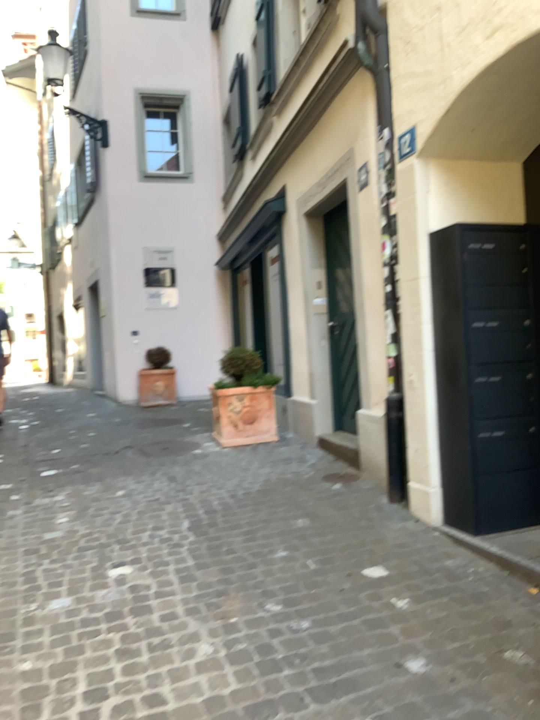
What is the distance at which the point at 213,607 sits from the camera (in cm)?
264

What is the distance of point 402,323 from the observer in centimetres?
376

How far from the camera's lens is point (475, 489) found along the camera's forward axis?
10.8 ft

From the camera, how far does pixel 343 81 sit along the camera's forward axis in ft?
14.6

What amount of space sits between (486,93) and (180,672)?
2979mm

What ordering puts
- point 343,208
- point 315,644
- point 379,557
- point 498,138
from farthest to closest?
point 343,208 → point 498,138 → point 379,557 → point 315,644

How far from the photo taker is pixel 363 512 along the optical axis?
3.77 m

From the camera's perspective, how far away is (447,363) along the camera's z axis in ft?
11.3

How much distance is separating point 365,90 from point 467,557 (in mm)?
3006

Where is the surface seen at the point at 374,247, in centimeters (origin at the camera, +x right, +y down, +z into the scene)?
(70, -75, 408)

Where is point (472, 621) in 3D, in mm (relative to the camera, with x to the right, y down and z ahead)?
(824, 1079, 2469)

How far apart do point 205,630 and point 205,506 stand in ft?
4.96

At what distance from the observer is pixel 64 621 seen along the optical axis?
8.51 ft

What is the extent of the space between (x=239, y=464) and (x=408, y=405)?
1.72 meters

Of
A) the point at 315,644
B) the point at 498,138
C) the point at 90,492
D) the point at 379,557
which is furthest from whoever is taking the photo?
the point at 90,492

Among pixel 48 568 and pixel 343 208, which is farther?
pixel 343 208

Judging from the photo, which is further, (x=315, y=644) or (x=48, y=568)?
(x=48, y=568)

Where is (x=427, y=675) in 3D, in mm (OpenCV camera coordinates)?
(551, 1118, 2127)

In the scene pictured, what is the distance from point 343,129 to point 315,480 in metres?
2.61

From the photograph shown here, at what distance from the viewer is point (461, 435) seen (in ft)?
11.1

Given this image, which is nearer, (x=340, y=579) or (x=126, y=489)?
(x=340, y=579)

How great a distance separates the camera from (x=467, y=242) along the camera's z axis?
11.1ft

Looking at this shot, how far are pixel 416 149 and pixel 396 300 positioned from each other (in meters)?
0.91
